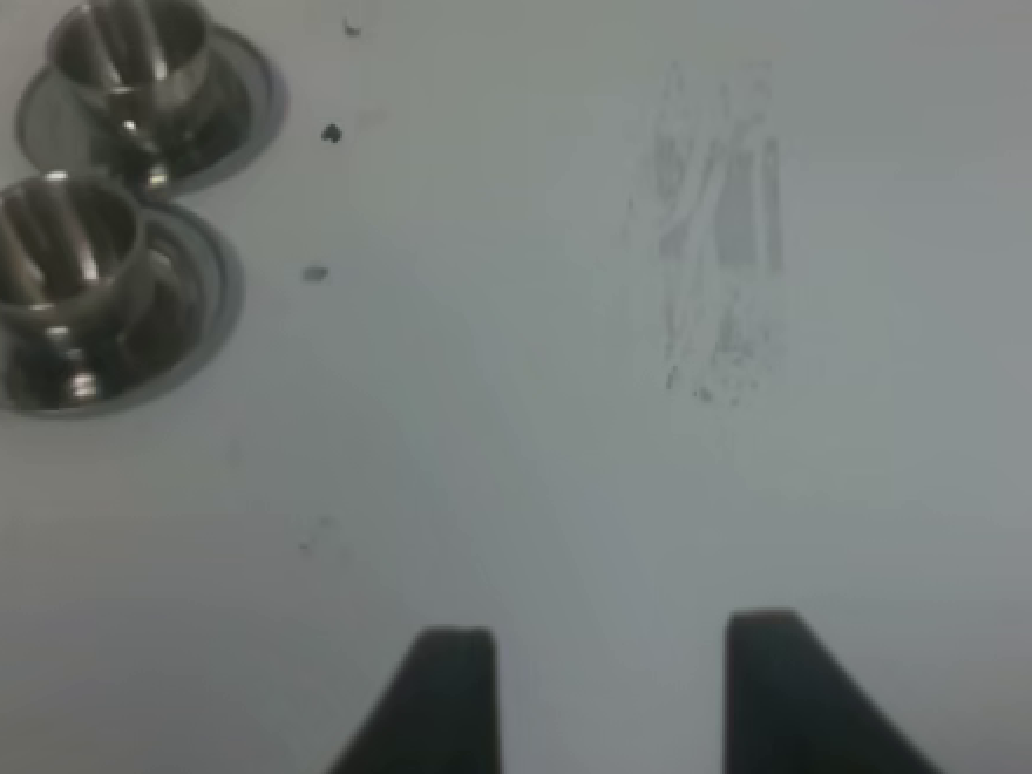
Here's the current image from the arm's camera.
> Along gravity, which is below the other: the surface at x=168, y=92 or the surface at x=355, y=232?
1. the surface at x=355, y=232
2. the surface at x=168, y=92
1
